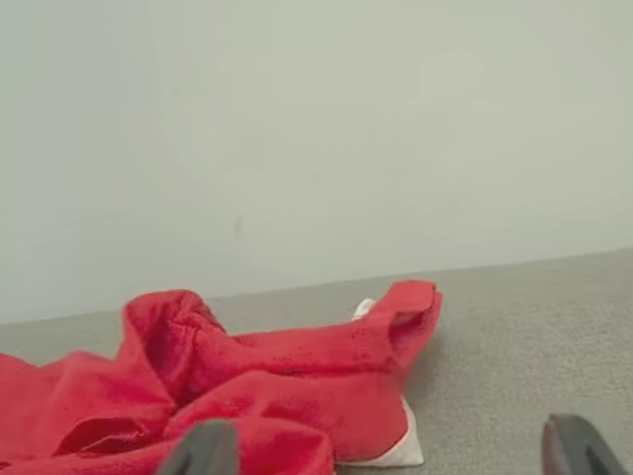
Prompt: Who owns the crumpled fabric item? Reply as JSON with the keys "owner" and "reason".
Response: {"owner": null, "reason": "The photo doesn't show who owns the fabric item, so I can't tell."}

Prompt: does the garment at <91, 449> sit closer to the lens than the surface at <565, 136> does
Response: yes

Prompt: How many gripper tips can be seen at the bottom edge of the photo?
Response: Two gripper tips can be seen.

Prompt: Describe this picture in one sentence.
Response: A crumpled red cloth with a bit of white showing beneath it lies on a grey surface in front of a pale, plain wall, with two blurry dark gripper tips at the bottom edge.

